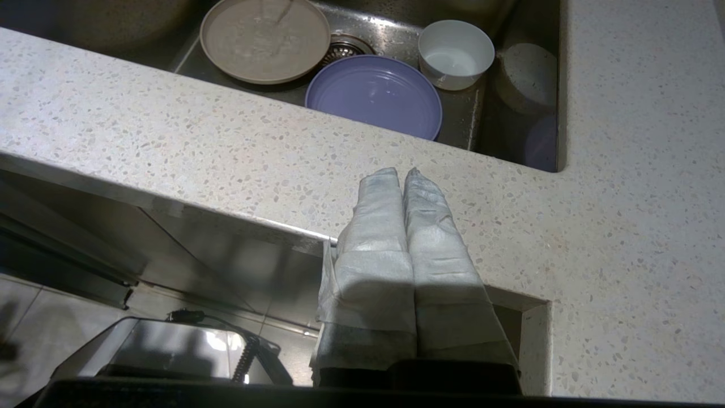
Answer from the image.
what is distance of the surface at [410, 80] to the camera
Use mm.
about 549 millimetres
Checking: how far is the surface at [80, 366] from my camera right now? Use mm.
about 704 millimetres
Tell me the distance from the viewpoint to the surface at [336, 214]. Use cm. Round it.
about 24 centimetres
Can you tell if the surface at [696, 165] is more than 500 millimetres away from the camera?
no
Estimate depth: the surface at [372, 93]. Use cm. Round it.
about 55 centimetres
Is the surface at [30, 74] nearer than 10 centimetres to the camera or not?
no
